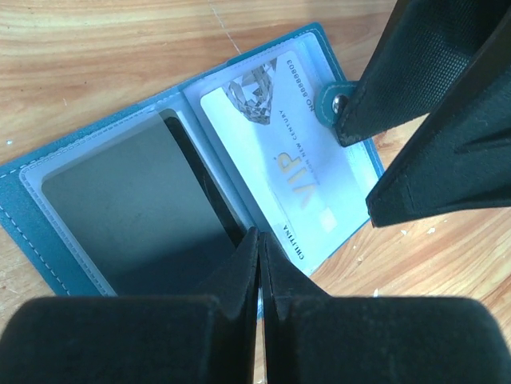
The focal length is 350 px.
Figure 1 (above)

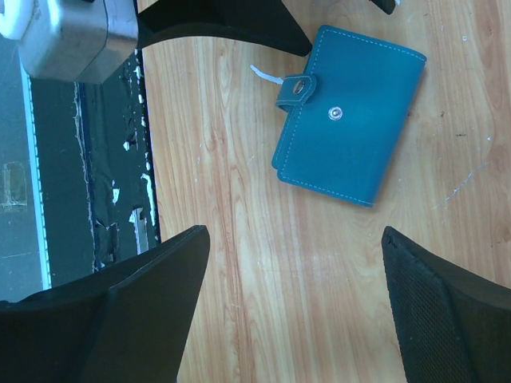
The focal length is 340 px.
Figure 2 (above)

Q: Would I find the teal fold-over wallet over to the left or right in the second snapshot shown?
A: right
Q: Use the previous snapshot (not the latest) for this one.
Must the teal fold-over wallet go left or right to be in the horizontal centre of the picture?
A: right
